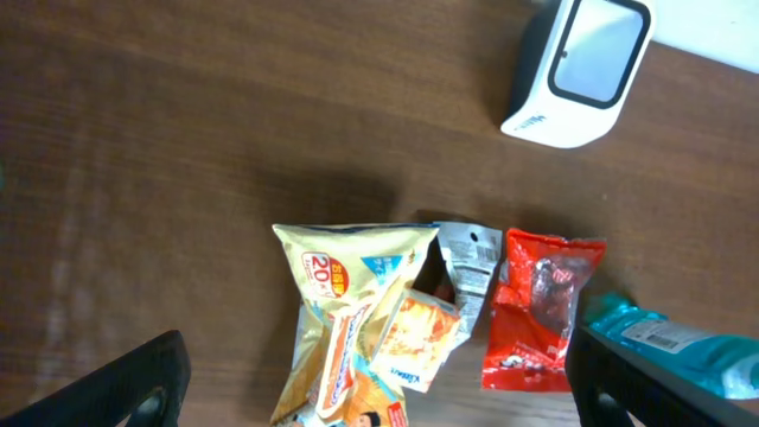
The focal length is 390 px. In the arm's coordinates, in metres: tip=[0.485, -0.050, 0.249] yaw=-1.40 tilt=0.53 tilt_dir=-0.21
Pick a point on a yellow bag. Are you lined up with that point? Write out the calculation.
Yellow bag: at (344, 320)
Where the gripper would land: (324, 268)
Offset right in the picture ≈ 0.015 m
Offset up in the picture ≈ -0.037 m
Picture right, in the arm's axes = (cos(yaw), sin(yaw)) = (cos(-1.40), sin(-1.40)) = (0.170, -0.985)
Picture up, in the arm's axes = (-sin(yaw), cos(yaw)) = (0.985, 0.170)
Move = offset right × picture right + offset up × picture up = 0.015 × (0.170, -0.985) + (-0.037) × (0.985, 0.170) = (-0.034, -0.021) m
Target = tip + move = (0.485, -0.050) + (-0.034, -0.021) = (0.451, -0.071) m
Length of the move = √((-0.034)² + (-0.021)²) = 0.040 m
Lined up (within 0.02 m)? 0.040 ≥ 0.02, so no
